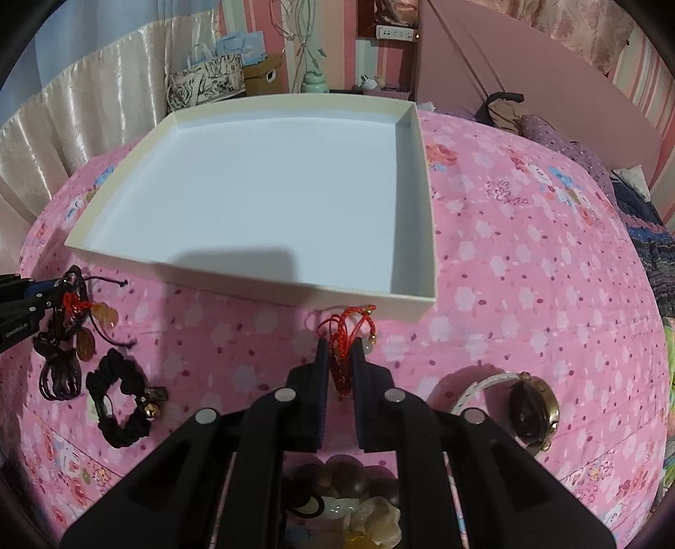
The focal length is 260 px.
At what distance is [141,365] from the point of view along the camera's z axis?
0.440ft

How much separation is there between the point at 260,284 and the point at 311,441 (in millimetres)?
90

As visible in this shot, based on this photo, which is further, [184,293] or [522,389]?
[184,293]

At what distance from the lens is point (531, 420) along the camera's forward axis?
95mm

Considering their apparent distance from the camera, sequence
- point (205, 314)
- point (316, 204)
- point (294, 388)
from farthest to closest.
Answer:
point (316, 204) > point (205, 314) > point (294, 388)

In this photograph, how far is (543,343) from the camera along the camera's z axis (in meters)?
0.134

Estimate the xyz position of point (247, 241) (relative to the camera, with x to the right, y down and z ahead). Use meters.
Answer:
(-0.066, -0.026, 0.182)

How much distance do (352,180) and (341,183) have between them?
11mm

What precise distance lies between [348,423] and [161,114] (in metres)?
0.762

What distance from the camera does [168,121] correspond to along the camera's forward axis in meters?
0.260

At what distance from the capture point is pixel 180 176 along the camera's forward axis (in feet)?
0.749

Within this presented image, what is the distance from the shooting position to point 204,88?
54.0 centimetres

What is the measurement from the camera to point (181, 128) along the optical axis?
281 mm

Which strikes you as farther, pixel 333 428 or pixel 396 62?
pixel 396 62

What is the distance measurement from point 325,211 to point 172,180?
180 millimetres

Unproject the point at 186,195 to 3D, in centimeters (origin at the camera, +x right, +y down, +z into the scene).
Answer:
(-14.6, -7.9, 21.1)

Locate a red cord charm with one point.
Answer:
(346,334)

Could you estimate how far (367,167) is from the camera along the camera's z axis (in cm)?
22.1
